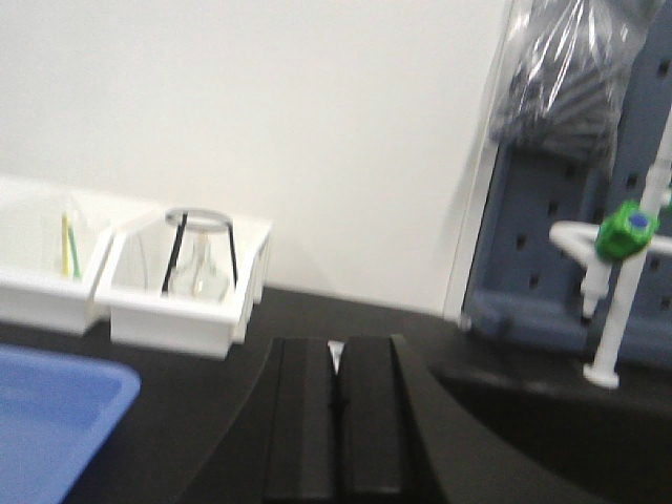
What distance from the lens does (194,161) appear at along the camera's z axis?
2.647 ft

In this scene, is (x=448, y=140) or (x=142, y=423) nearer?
(x=142, y=423)

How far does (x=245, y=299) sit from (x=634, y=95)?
1.911 ft

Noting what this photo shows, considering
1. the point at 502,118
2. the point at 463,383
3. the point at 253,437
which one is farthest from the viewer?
the point at 502,118

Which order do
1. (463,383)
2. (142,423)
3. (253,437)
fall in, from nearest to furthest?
1. (253,437)
2. (142,423)
3. (463,383)

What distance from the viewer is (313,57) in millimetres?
764

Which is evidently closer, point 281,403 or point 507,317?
point 281,403

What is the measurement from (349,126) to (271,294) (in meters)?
0.283

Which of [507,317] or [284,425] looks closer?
[284,425]

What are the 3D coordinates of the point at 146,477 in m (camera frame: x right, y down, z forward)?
(-0.141, 0.175, 0.390)

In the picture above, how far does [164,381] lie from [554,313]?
554 millimetres

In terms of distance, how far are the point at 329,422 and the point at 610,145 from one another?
0.723m

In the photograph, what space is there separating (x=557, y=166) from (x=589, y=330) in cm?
23.2

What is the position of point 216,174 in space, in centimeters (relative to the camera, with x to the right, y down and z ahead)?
(-18.7, -10.3, 81.1)

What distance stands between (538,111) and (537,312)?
28.7 centimetres

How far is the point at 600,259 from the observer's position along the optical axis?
19.80 inches

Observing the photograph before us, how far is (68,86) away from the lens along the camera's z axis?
0.786m

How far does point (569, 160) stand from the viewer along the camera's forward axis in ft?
2.388

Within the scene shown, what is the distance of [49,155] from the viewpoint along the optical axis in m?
0.812

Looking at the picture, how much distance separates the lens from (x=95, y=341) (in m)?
0.573

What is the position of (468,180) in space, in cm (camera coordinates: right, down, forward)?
(20.2, -9.4, 80.0)

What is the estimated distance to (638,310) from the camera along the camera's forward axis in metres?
0.768

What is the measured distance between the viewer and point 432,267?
834 mm
